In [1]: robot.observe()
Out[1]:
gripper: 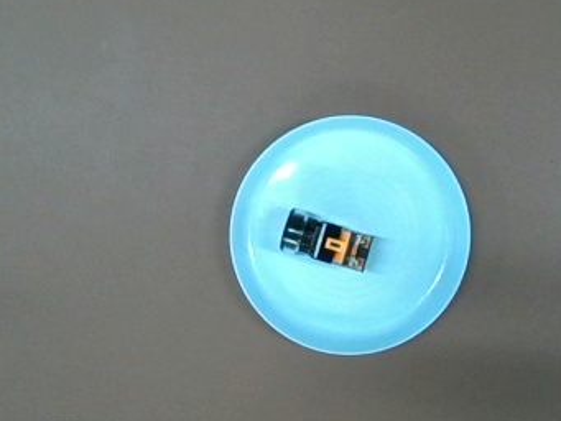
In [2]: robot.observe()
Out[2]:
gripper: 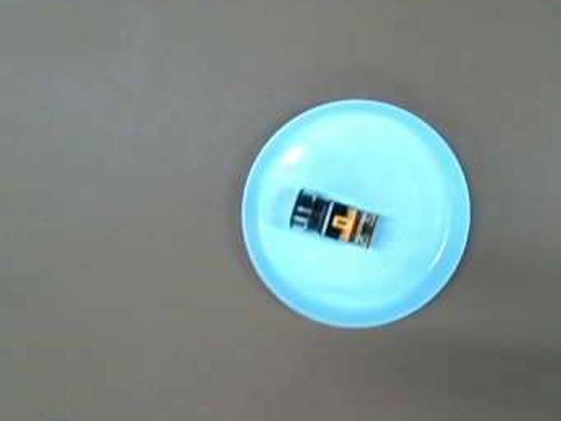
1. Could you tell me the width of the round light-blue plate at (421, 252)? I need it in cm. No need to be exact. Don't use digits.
nineteen centimetres
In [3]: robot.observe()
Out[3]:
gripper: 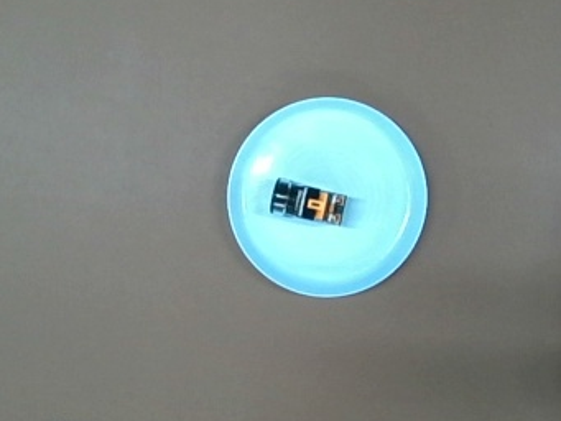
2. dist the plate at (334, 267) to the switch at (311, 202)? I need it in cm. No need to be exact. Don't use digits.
seven centimetres
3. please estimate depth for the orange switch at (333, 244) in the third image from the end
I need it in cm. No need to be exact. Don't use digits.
forty-seven centimetres
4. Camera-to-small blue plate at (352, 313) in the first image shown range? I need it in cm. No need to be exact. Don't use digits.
fifty-one centimetres
